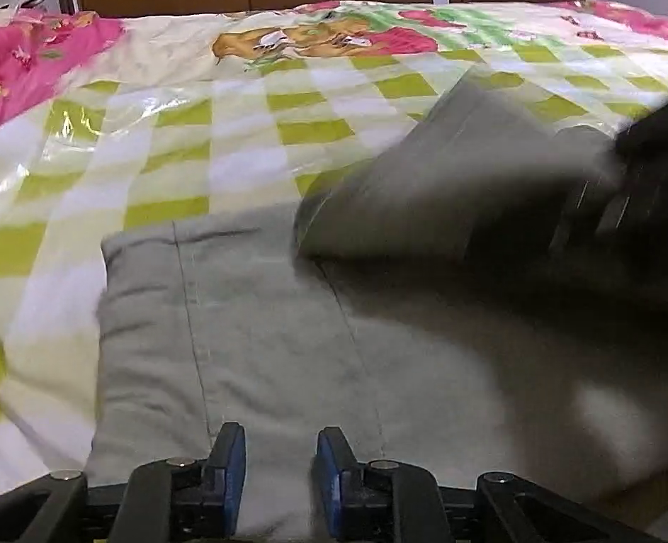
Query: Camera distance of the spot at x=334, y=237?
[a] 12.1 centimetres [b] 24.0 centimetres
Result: [b] 24.0 centimetres
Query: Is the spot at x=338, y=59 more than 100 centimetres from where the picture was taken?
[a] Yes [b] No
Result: [b] No
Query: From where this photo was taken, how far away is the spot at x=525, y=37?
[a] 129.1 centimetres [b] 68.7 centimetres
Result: [b] 68.7 centimetres
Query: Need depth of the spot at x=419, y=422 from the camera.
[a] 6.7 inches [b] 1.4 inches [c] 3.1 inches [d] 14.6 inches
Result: [a] 6.7 inches
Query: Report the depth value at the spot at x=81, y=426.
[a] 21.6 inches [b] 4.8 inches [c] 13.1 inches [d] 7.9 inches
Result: [d] 7.9 inches
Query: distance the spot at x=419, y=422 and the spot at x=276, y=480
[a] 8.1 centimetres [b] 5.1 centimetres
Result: [b] 5.1 centimetres
